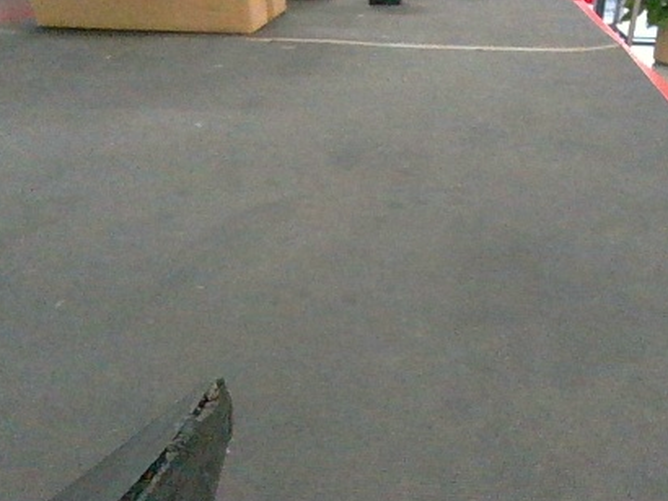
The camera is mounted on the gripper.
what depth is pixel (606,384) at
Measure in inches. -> 16.1 in
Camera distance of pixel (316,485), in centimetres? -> 35.1 cm
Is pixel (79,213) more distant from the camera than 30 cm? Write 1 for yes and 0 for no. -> 1
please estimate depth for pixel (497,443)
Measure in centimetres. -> 37.0 cm
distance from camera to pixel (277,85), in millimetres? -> 1057 mm
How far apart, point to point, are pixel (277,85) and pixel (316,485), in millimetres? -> 810 mm
